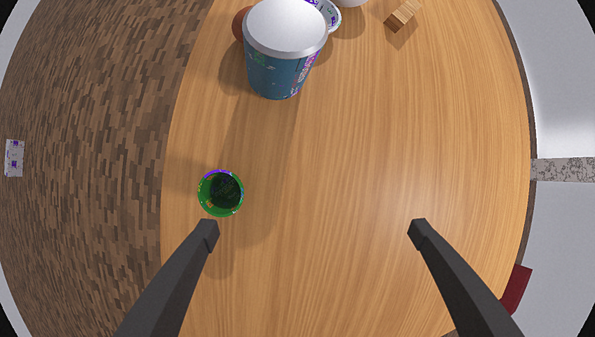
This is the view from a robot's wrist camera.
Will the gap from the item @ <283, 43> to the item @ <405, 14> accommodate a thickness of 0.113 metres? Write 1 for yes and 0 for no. 1
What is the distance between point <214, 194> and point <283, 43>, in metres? 0.168 metres.
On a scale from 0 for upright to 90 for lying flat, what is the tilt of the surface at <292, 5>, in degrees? 90 degrees.
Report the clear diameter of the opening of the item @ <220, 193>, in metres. 0.040 metres.
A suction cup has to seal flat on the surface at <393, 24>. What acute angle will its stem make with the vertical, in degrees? 90 degrees.
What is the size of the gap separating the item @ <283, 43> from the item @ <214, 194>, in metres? 0.095 metres.
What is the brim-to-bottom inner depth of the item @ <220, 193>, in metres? 0.056 metres.
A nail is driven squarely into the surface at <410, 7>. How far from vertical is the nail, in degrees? 0 degrees.
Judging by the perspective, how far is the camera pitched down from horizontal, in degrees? 80 degrees.
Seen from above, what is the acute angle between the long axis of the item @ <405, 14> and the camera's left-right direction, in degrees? 50 degrees.
